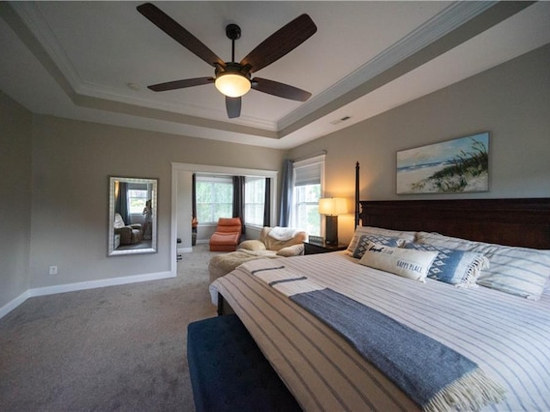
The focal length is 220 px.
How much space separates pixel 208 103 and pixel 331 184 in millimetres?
2316

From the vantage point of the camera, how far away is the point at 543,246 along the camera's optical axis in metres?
1.72

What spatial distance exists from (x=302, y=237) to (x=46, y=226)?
3.82 meters

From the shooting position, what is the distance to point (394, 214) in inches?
107

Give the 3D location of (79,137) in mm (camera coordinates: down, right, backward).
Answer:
(-1003, -2883, -3082)

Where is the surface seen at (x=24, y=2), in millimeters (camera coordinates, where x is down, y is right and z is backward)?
(-1494, -1841, -1518)

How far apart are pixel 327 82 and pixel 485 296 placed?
2524mm

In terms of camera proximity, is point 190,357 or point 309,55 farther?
point 309,55

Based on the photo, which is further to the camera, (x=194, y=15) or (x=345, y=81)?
(x=345, y=81)

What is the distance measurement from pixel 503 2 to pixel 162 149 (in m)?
4.06

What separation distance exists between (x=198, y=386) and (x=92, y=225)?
3.30m

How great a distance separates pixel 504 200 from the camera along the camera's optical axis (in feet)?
6.22

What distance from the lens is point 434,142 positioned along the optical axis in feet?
7.95

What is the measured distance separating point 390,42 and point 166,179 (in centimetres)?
352

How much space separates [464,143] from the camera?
2182mm

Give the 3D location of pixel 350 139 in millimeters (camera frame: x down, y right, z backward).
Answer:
(-1014, 1136, -3390)

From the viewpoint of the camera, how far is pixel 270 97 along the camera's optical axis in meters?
2.99

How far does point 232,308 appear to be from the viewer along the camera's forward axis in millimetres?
1607

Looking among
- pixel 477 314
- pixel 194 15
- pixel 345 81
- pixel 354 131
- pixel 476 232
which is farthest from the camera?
pixel 354 131

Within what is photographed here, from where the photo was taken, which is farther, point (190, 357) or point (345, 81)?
point (345, 81)

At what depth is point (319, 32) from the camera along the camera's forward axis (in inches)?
74.8

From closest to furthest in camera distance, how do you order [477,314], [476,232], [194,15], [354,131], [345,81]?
[477,314] < [194,15] < [476,232] < [345,81] < [354,131]

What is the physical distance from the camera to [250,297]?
154cm
